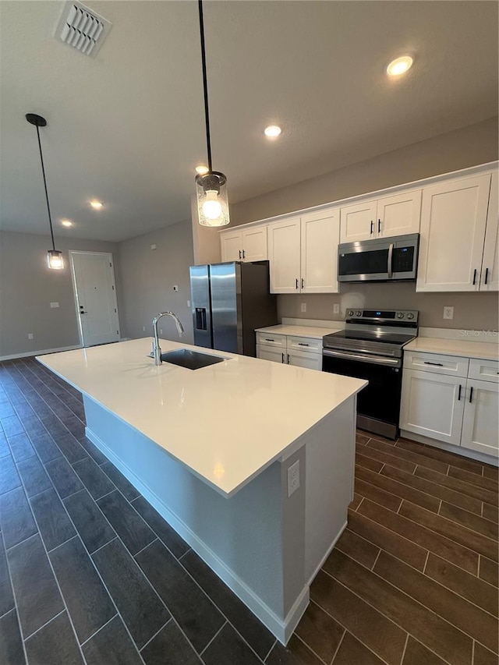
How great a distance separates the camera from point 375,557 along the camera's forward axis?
140 centimetres

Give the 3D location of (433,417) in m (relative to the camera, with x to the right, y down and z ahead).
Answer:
(1.54, 0.71, 2.22)

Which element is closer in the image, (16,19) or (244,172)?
(16,19)

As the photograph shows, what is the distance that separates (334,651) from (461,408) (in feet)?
5.97

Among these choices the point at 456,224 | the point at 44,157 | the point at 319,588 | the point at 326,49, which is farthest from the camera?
the point at 44,157

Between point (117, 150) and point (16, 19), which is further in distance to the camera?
point (117, 150)

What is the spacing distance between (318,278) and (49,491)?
3083 mm

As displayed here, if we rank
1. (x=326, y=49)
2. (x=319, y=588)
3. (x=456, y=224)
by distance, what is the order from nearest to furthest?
(x=319, y=588)
(x=326, y=49)
(x=456, y=224)

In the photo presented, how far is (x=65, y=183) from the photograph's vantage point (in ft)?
10.7

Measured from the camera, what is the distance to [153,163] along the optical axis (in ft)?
9.13

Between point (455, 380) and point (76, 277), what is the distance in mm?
7370

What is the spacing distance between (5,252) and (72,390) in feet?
12.2

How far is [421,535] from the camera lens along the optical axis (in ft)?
4.96

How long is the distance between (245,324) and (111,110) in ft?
7.39

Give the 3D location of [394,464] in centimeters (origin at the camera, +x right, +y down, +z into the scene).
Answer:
(115, 105, 210)

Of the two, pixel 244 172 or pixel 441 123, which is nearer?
pixel 441 123

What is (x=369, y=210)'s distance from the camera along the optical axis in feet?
8.43

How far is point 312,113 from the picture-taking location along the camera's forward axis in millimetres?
2045

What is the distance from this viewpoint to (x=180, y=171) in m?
2.99

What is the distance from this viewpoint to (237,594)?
1227mm

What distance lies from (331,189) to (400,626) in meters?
3.55

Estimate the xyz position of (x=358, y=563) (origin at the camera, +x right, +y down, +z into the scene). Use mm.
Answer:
(563, 1194, 1367)

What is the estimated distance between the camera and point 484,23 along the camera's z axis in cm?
139
